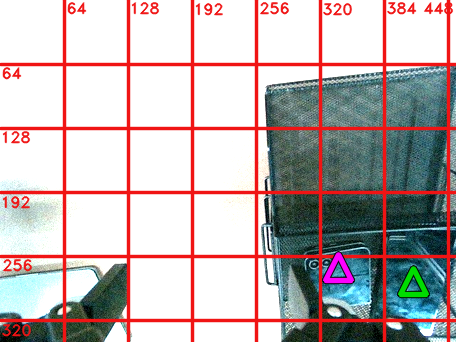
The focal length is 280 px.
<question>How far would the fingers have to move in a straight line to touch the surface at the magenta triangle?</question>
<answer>Approximately 7.9 in.</answer>
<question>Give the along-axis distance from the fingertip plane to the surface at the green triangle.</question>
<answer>5.3 in in the pointing direction.</answer>
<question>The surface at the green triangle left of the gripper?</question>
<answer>no</answer>
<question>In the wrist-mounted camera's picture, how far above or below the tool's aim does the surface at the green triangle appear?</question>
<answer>3.1 in down relative to the gripper axis.</answer>
